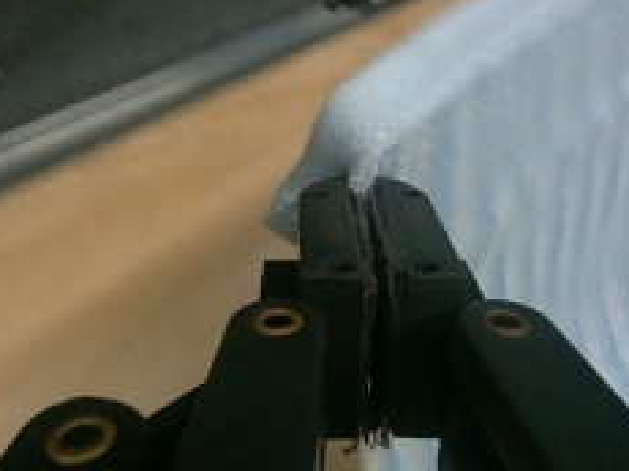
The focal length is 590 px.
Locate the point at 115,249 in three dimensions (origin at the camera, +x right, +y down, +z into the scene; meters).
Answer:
(-0.107, 0.007, 0.316)

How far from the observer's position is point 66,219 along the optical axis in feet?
1.060

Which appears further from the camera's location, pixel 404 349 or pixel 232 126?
pixel 232 126

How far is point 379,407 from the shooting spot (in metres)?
0.088

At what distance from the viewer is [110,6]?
4.829 ft

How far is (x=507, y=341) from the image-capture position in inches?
2.79

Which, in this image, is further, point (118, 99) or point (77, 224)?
point (118, 99)

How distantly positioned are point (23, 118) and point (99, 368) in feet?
3.730

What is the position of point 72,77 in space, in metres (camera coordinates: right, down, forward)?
(-0.554, -0.361, 1.321)

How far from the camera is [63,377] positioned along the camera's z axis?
0.905 ft

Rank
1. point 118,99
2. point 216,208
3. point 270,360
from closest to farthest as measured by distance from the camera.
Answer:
1. point 270,360
2. point 216,208
3. point 118,99

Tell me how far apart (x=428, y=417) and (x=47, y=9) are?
1.635 m

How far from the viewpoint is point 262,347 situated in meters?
0.069

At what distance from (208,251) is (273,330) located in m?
0.252

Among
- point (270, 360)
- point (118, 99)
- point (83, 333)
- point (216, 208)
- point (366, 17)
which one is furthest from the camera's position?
point (366, 17)

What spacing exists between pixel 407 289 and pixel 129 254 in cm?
25.8

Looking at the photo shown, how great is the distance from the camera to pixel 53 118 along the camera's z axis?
1.248m

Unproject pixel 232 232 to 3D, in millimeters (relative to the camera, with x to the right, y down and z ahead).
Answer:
(-45, -2, 327)

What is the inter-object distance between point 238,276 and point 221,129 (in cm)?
10.7

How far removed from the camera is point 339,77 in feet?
1.329

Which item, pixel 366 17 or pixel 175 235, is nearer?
pixel 175 235

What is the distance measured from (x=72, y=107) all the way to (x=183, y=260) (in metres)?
1.099

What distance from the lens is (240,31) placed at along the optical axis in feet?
4.812
